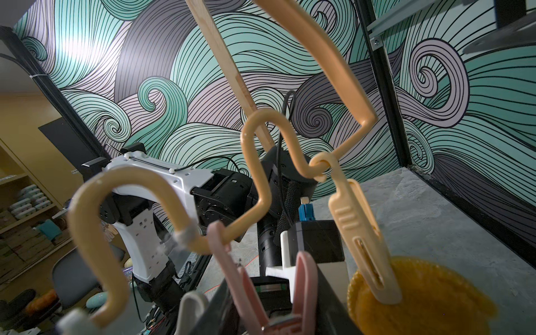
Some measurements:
Operator: In 3D, how far are the fingertips from the pink plastic clothespeg? No need to be exact.
Robot: 0.03 metres
